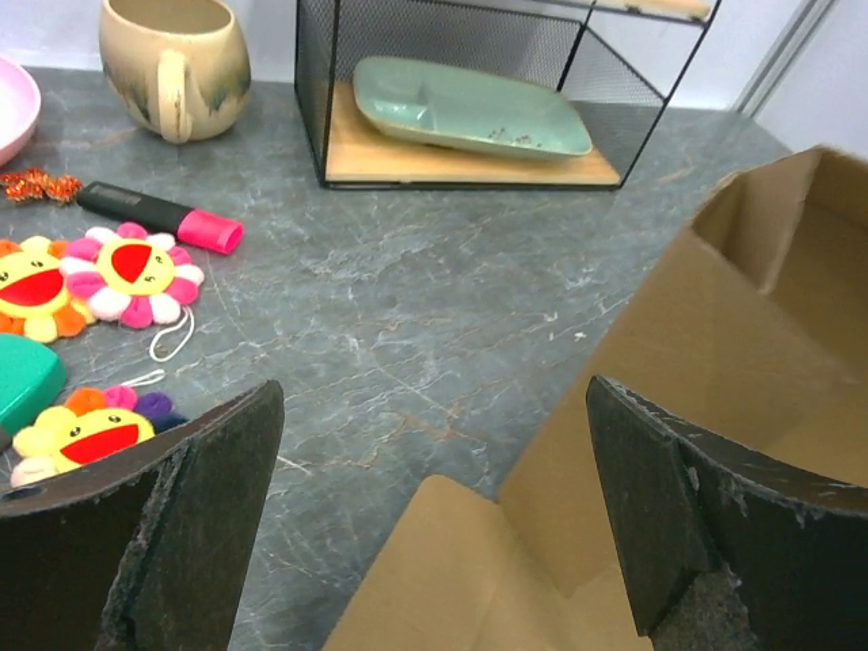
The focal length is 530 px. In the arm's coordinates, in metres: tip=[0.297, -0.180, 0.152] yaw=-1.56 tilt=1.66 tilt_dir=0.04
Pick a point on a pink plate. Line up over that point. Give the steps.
Pink plate: pixel (22, 82)
Where the gripper would land: (372, 570)
Error right in the picture ≈ -0.289 m
Error up in the picture ≈ 0.301 m
Picture right, in the arm's axes = (cos(yaw), sin(yaw)) = (cos(-1.56), sin(-1.56)) = (0.011, -1.000)
Picture up, in the arm's axes = (-sin(yaw), cos(yaw)) = (1.000, 0.011)
Move = error right × picture right + error up × picture up = -0.289 × (0.011, -1.000) + 0.301 × (1.000, 0.011) = (0.298, 0.292) m
Goal = tip + move = (0.297, -0.180) + (0.298, 0.292) = (0.595, 0.112) m
Length of the move = √(0.298² + 0.292²) = 0.417 m
Lined up before the move (within 0.02 m)? 0.417 ≥ 0.02, so no
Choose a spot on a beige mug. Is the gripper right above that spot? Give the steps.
Beige mug: pixel (176, 61)
Where the gripper would land: (372, 570)
Error right in the picture ≈ -0.170 m
Error up in the picture ≈ 0.279 m
Picture right, in the arm's axes = (cos(yaw), sin(yaw)) = (cos(-1.56), sin(-1.56)) = (0.011, -1.000)
Picture up, in the arm's axes = (-sin(yaw), cos(yaw)) = (1.000, 0.011)
Move = error right × picture right + error up × picture up = -0.170 × (0.011, -1.000) + 0.279 × (1.000, 0.011) = (0.277, 0.173) m
Goal = tip + move = (0.297, -0.180) + (0.277, 0.173) = (0.574, -0.007) m
Length of the move = √(0.277² + 0.173²) = 0.327 m
Lined up (within 0.02 m)? 0.327 ≥ 0.02, so no
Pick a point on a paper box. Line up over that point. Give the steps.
Paper box: pixel (742, 332)
Where the gripper would land: (372, 570)
Error right in the picture ≈ 0.081 m
Error up in the picture ≈ 0.012 m
Picture right, in the arm's axes = (cos(yaw), sin(yaw)) = (cos(-1.56), sin(-1.56)) = (0.011, -1.000)
Picture up, in the arm's axes = (-sin(yaw), cos(yaw)) = (1.000, 0.011)
Move = error right × picture right + error up × picture up = 0.081 × (0.011, -1.000) + 0.012 × (1.000, 0.011) = (0.013, -0.081) m
Goal = tip + move = (0.297, -0.180) + (0.013, -0.081) = (0.310, -0.261) m
Length of the move = √(0.013² + (-0.081)²) = 0.082 m
Lined up before the move (within 0.02 m)? 0.082 ≥ 0.02, so no
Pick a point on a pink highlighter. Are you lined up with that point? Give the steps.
Pink highlighter: pixel (200, 229)
Where the gripper would land: (372, 570)
Error right in the picture ≈ -0.133 m
Error up in the picture ≈ 0.192 m
Picture right, in the arm's axes = (cos(yaw), sin(yaw)) = (cos(-1.56), sin(-1.56)) = (0.011, -1.000)
Picture up, in the arm's axes = (-sin(yaw), cos(yaw)) = (1.000, 0.011)
Move = error right × picture right + error up × picture up = -0.133 × (0.011, -1.000) + 0.192 × (1.000, 0.011) = (0.191, 0.135) m
Goal = tip + move = (0.297, -0.180) + (0.191, 0.135) = (0.488, -0.045) m
Length of the move = √(0.191² + 0.135²) = 0.234 m
Lined up (within 0.02 m)? 0.234 ≥ 0.02, so no
